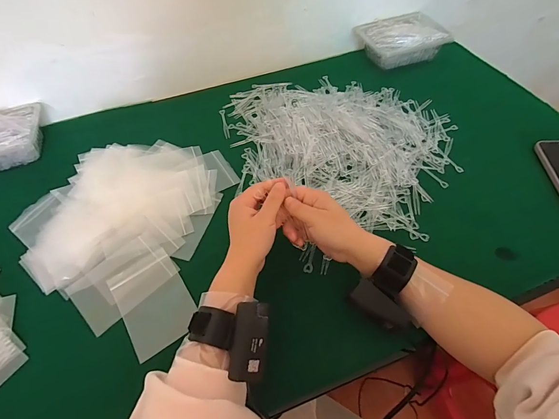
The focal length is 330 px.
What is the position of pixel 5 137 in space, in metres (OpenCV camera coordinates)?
(-0.460, -0.121, 0.571)

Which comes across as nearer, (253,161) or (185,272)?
(185,272)

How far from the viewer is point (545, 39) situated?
1.024 m

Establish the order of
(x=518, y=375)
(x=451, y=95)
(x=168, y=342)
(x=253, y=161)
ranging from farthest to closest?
(x=451, y=95) → (x=253, y=161) → (x=168, y=342) → (x=518, y=375)

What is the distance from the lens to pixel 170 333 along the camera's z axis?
0.418m

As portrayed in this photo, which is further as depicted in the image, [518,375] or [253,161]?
[253,161]

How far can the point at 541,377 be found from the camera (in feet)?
0.935

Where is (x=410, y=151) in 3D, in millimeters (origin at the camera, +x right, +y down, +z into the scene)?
(218, -96, 538)

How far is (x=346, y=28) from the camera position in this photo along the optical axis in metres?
0.711

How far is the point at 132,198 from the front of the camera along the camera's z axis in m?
0.507

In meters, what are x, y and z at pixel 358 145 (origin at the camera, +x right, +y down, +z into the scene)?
(0.135, -0.109, 0.555)

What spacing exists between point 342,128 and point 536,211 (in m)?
0.319

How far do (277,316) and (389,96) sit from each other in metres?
0.461

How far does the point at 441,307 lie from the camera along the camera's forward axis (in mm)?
361

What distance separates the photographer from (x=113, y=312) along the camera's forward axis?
43.5 centimetres

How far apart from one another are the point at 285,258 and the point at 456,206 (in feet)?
0.929

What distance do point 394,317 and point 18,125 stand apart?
0.670 metres

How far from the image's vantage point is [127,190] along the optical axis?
1.681 feet

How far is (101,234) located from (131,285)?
92mm

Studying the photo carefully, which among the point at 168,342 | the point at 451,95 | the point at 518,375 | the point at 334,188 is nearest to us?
the point at 518,375

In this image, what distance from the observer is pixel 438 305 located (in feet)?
1.186

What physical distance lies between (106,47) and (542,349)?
2.524 ft

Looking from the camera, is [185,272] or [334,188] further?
[334,188]
